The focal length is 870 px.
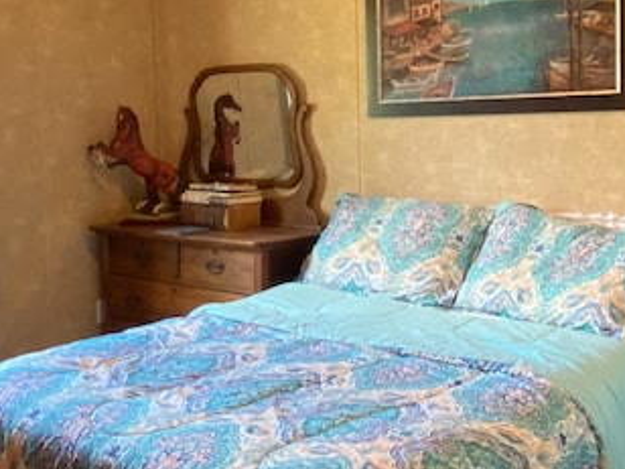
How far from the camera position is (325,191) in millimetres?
3739

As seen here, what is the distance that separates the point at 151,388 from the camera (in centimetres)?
211

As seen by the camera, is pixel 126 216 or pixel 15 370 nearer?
pixel 15 370

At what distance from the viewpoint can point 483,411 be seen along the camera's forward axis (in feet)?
6.48

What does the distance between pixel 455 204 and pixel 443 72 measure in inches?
19.9

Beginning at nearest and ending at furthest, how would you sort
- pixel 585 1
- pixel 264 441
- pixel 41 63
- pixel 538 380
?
pixel 264 441 → pixel 538 380 → pixel 585 1 → pixel 41 63

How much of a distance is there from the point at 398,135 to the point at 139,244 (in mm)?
1213

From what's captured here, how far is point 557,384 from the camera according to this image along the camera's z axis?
216 cm

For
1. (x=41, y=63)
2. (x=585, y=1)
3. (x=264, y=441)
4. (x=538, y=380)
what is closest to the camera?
(x=264, y=441)

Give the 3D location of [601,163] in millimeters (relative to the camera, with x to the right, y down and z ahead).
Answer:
(978, -247, 3054)

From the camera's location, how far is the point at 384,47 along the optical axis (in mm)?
3463

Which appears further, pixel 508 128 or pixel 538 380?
pixel 508 128

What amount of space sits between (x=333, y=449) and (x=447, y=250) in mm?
1391

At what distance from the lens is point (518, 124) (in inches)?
126

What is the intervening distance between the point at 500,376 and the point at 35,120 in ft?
7.88

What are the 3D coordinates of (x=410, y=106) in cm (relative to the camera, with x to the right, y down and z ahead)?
(38, -51, 343)

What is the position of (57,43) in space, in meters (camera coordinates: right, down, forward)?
(-1.14, -0.86, 3.75)

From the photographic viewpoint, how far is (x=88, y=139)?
3.93 meters

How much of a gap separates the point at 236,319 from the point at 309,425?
0.95 m

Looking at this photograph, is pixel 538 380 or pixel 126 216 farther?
pixel 126 216

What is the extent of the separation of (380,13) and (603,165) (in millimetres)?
1043

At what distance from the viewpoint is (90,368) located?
2.25m

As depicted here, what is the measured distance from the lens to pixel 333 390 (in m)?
2.11
